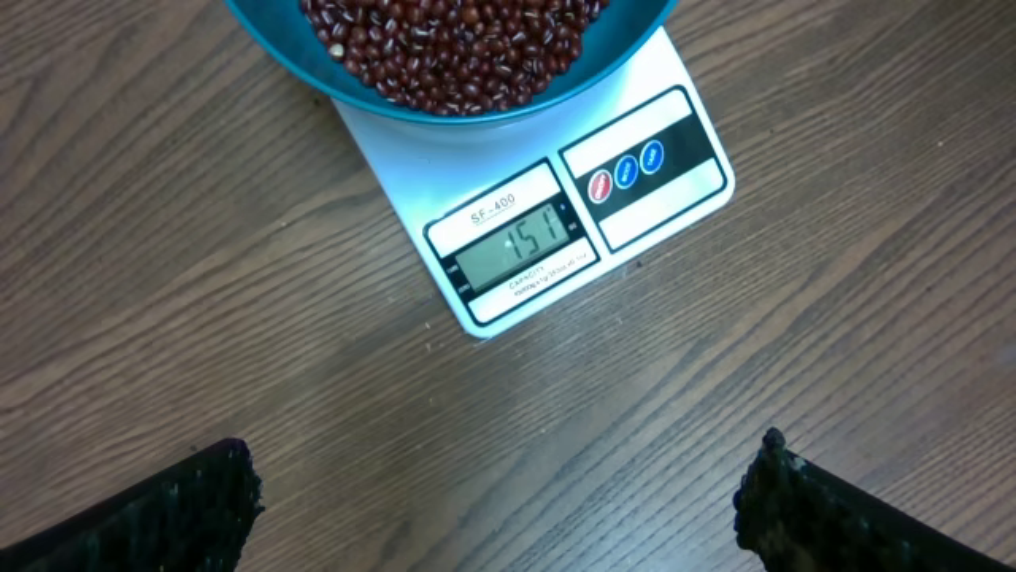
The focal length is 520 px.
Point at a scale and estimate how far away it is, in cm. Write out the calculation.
Location: (537, 197)
Edges: (405, 225), (684, 67)
Size in pixels = √((684 - 405)² + (225 - 67)²) = 321 px
Physical size ≈ 15.1 cm
Distance from the camera = focal length · physical size / size in pixels = 520 · 15.1 / 321 = 24.5 cm
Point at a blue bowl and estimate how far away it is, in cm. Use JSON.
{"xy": [283, 45], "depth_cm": 16.9}
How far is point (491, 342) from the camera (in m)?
0.261
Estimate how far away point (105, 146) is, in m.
0.250
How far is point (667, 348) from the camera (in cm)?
26.6
